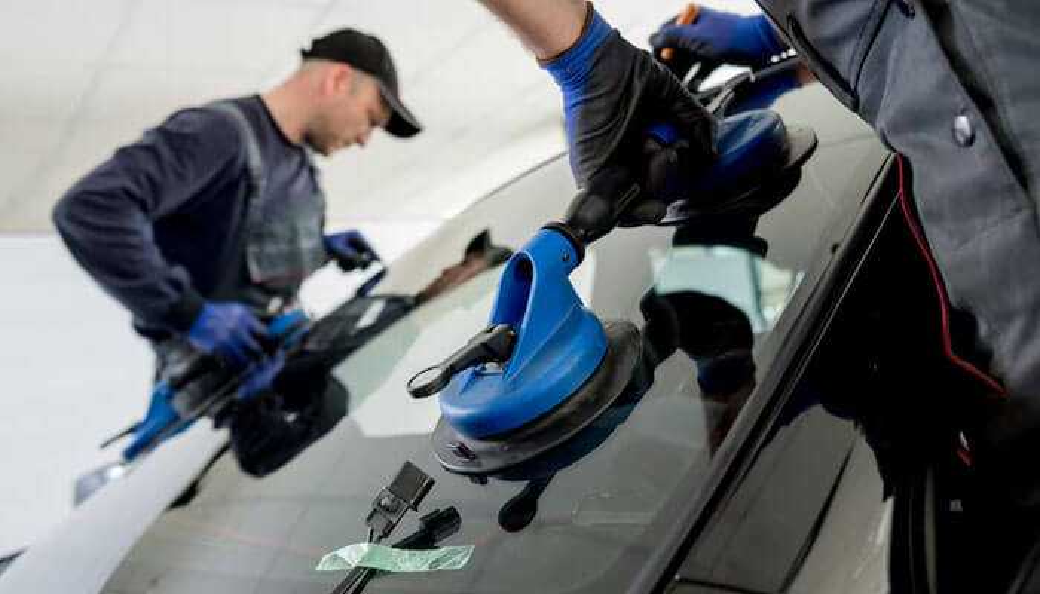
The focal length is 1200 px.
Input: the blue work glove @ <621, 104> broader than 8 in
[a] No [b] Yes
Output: [a] No
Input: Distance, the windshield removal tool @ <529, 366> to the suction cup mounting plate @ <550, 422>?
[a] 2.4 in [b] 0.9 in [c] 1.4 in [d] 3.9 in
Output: [c] 1.4 in
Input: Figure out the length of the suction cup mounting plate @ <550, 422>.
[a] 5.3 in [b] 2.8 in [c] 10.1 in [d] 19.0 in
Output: [a] 5.3 in
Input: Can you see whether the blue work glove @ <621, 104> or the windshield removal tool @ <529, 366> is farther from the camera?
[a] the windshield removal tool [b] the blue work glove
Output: [b] the blue work glove
